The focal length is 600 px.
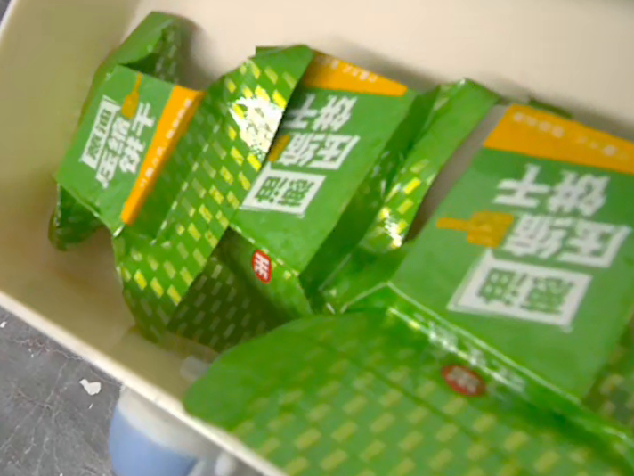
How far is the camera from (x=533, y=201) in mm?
97

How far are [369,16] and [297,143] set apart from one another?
0.114ft

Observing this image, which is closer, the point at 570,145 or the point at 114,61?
the point at 570,145

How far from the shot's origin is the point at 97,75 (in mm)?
165

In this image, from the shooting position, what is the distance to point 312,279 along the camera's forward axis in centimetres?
11.4

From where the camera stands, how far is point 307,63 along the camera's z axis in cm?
12.7

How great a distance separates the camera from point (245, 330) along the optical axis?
129mm

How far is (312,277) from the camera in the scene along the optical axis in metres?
0.113

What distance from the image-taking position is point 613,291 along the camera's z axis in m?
0.086

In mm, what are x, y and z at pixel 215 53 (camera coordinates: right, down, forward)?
(-28, -46, 159)

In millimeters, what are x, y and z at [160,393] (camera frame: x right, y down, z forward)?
(-25, 23, 95)

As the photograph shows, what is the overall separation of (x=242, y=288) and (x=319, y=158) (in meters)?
0.031

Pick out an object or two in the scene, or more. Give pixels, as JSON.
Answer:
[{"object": "knob", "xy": [150, 464]}]

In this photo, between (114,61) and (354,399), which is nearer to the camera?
(354,399)

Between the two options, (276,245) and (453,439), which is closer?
(453,439)

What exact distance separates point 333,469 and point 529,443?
2.7 cm

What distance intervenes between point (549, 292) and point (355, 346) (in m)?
0.029

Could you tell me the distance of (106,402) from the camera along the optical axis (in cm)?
26.2
